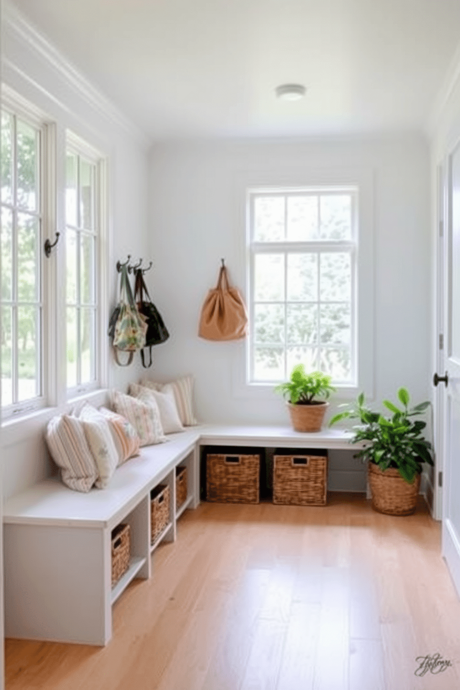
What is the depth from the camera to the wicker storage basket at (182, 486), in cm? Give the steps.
Opposite edges: (178, 466), (178, 509)
Real span across the line of sight: about 26.4 cm
Span in pixels = 509 - 466 = 43 px
Focal length: about 630 px
Depth = focal length * real span / span in pixels = 630 * 26.4 / 43 = 386.8 cm
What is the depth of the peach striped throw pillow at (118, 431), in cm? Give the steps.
Opposite edges: (103, 406), (123, 462)
Real span across the line of sight: about 30.5 cm
Span in pixels = sqrt((123 - 103)^2 + (462 - 406)^2) = 59 px
Depth = focal length * real span / span in pixels = 630 * 30.5 / 59 = 325.7 cm
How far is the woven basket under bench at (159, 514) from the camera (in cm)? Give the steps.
Opposite edges: (157, 485), (157, 540)
Real span across the line of sight: about 28.2 cm
Span in pixels = 540 - 485 = 55 px
Depth = focal length * real span / span in pixels = 630 * 28.2 / 55 = 323.0 cm
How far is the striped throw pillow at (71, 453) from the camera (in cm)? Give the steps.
Opposite edges: (57, 415), (85, 492)
Real span across the line of sight: about 36.1 cm
Span in pixels = sqrt((85 - 57)^2 + (492 - 415)^2) = 82 px
Depth = focal length * real span / span in pixels = 630 * 36.1 / 82 = 277.4 cm
